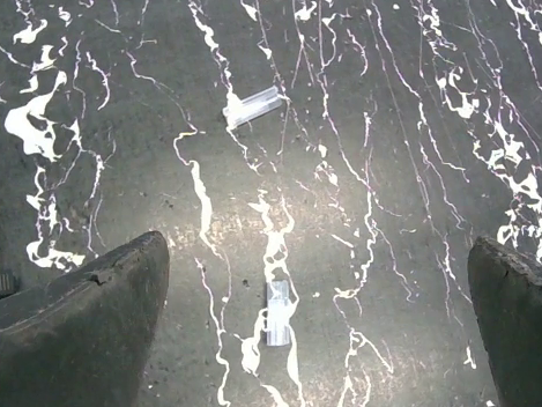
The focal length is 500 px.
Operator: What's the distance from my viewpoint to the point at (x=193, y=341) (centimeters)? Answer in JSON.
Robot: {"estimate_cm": 31.5}
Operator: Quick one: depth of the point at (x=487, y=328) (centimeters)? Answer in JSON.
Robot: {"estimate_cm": 12.7}
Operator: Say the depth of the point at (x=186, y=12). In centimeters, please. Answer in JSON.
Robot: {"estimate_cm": 35.7}
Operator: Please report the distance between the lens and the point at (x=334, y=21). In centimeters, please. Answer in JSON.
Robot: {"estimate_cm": 38.3}
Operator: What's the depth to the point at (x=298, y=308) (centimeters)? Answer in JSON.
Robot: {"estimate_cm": 33.3}
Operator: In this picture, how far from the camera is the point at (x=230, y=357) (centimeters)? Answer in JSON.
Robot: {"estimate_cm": 31.8}
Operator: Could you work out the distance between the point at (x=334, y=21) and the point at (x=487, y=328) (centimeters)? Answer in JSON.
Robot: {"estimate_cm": 31.1}
